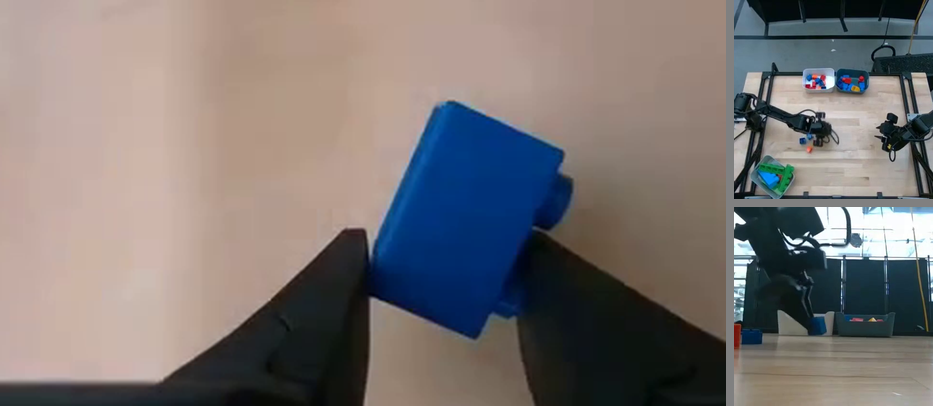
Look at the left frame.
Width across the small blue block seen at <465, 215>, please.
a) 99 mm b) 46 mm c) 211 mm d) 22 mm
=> d) 22 mm
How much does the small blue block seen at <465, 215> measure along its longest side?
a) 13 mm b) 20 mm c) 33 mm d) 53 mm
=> c) 33 mm
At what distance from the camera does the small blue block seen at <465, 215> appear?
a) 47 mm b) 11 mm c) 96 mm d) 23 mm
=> c) 96 mm
